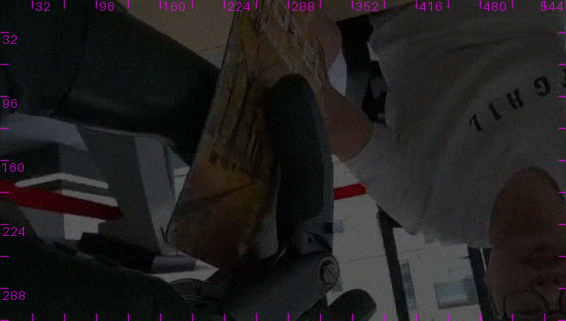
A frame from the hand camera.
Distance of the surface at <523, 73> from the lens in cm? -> about 70.5 centimetres
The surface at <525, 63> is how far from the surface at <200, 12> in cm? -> about 51.2 centimetres
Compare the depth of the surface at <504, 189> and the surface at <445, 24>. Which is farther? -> the surface at <445, 24>
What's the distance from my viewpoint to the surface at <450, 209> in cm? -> about 70.0 centimetres
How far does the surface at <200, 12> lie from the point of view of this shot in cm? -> about 57.3 centimetres
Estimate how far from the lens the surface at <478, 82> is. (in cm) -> about 71.9 centimetres
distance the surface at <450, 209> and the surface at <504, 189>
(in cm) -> about 8.6 centimetres
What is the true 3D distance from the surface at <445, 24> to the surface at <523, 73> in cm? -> about 15.9 centimetres
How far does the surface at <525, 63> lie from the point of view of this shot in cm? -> about 71.0 centimetres
